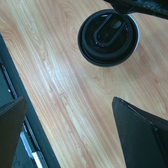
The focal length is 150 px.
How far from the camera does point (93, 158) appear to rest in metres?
0.317

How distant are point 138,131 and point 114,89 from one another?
0.229 metres

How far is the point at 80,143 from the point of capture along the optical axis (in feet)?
1.063

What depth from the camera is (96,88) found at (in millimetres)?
328

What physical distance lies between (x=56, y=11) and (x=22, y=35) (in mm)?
104

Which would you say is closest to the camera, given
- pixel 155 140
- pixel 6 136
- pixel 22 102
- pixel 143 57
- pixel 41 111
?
pixel 155 140

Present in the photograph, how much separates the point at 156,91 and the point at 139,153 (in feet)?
0.797

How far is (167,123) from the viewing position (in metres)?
0.087

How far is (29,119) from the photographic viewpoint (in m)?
0.348

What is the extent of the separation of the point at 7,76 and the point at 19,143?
0.168 m

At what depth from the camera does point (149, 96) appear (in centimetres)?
31.2

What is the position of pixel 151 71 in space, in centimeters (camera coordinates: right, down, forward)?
(13.4, -2.5, 31.5)

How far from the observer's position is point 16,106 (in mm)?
118

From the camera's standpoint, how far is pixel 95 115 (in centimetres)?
32.4

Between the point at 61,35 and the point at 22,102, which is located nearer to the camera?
the point at 22,102

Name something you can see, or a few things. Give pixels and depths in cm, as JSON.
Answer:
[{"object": "lid", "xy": [107, 36], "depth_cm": 22.3}]

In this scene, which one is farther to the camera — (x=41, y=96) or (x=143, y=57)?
(x=41, y=96)

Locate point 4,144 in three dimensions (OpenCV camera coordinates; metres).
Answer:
(-0.054, 0.041, 0.097)
